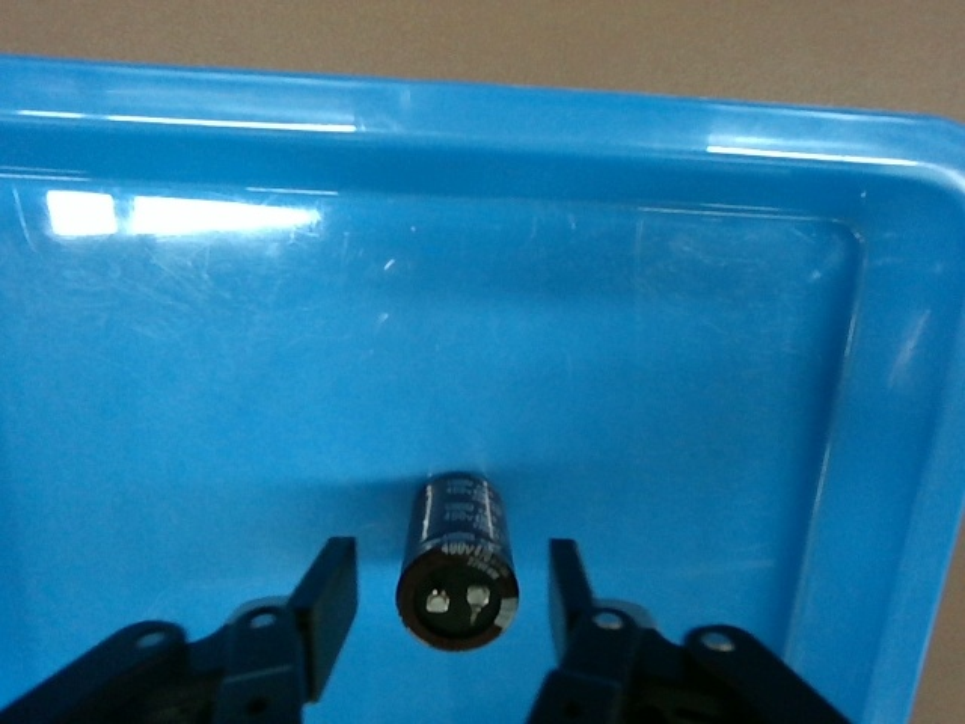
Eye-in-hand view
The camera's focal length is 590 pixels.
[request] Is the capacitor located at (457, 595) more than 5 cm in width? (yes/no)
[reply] no
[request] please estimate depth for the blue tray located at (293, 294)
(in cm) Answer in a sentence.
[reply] In this image, the depth of the blue tray located at (293, 294) is roughly 16.8 cm.
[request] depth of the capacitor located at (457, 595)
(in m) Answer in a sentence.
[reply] The capacitor located at (457, 595) lies at roughly 0.142 m from the camera.
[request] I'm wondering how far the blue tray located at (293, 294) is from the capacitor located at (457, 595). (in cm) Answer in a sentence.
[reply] A string stretched from the capacitor located at (457, 595) to the blue tray located at (293, 294) would measure 9.4 cm.
